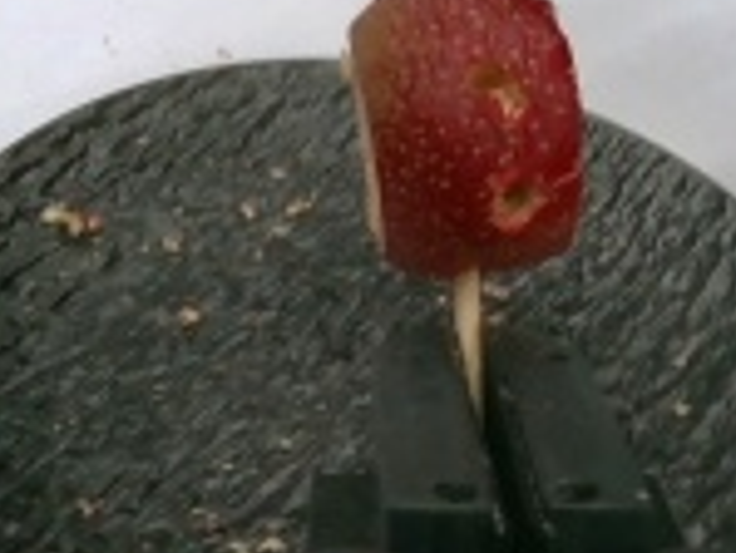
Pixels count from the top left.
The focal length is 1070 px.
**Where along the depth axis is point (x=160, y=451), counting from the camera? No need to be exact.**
Close to 0.20 metres.

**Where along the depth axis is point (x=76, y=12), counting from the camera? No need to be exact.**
Close to 0.33 metres.

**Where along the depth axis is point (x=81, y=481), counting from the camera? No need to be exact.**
Close to 0.19 metres.

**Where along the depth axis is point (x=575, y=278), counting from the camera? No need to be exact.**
Close to 0.26 metres.

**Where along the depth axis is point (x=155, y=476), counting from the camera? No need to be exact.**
Close to 0.20 metres.

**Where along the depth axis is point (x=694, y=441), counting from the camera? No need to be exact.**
Close to 0.22 metres.

